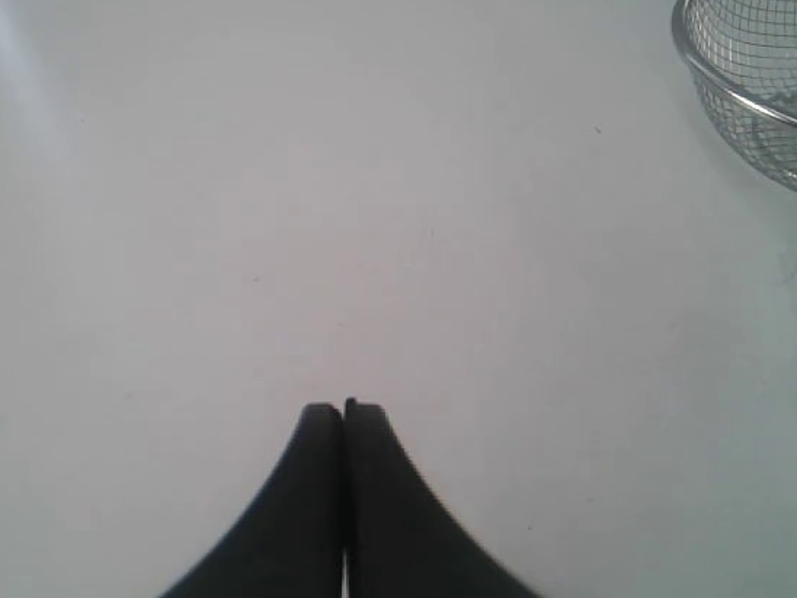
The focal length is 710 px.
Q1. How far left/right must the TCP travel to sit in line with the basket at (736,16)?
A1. Roughly 218 millimeters right.

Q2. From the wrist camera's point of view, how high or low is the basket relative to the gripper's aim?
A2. About 60 millimeters up.

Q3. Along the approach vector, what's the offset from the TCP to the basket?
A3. Roughly 314 millimeters ahead of the tips.

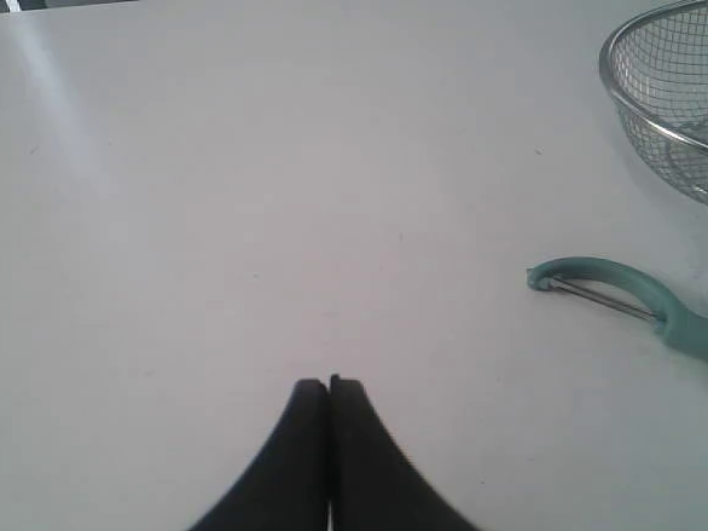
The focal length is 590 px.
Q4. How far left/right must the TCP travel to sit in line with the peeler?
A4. Roughly 167 millimeters right.

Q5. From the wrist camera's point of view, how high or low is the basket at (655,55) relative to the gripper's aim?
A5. About 62 millimeters up.

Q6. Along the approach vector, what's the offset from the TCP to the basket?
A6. Roughly 316 millimeters ahead of the tips.

